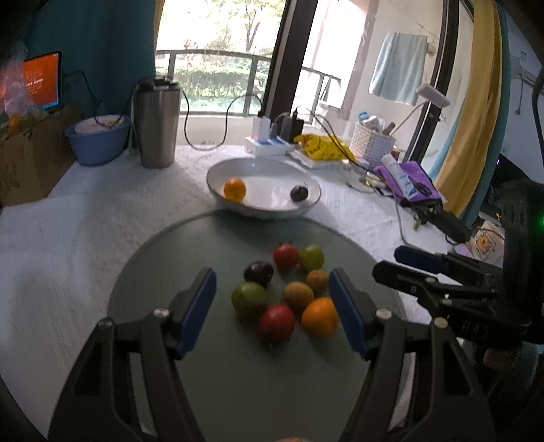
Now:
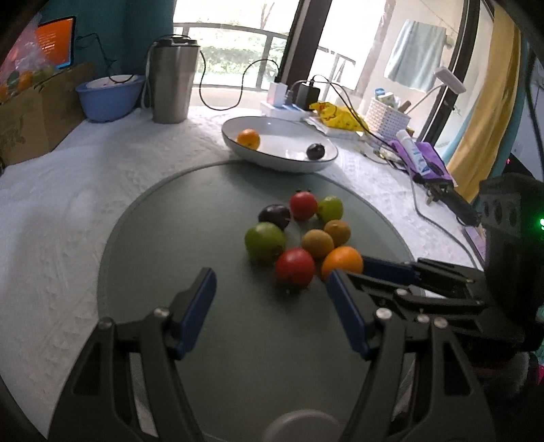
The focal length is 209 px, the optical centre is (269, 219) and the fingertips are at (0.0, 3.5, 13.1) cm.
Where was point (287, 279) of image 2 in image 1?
[269, 335]
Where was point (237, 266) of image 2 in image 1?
[226, 322]
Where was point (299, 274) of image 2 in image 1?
[279, 330]
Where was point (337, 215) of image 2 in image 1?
[317, 264]
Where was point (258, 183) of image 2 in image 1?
[243, 235]
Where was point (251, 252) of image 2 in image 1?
[237, 310]
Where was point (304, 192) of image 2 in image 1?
[286, 245]
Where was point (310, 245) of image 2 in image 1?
[291, 298]
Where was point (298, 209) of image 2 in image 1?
[281, 262]
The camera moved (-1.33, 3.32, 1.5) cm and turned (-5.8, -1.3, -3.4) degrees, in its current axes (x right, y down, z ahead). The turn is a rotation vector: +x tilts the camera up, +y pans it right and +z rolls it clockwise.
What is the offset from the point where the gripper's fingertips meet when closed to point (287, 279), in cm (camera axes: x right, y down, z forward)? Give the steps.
In image 1: (269, 335)
Lens distortion: too large to triangulate
Estimated depth ≈ 13.4 cm
Right of the camera ≈ 1.1 cm
Down from the camera ≈ 4.0 cm
From the fingertips = (right, down, depth) − fingertips = (1.1, 4.0, 13.4) − (0.0, 3.5, 13.1) = (1.1, 0.5, 0.3) cm
Between the fingers? yes
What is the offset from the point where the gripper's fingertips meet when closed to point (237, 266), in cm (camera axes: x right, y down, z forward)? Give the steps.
In image 1: (226, 322)
Lens distortion: too large to triangulate
Estimated depth ≈ 15.7 cm
Right of the camera ≈ -2.5 cm
Down from the camera ≈ 3.7 cm
From the fingertips = (right, down, depth) − fingertips = (-2.5, 3.7, 15.7) − (0.0, 3.5, 13.1) = (-2.5, 0.2, 2.6) cm
Between the fingers? no
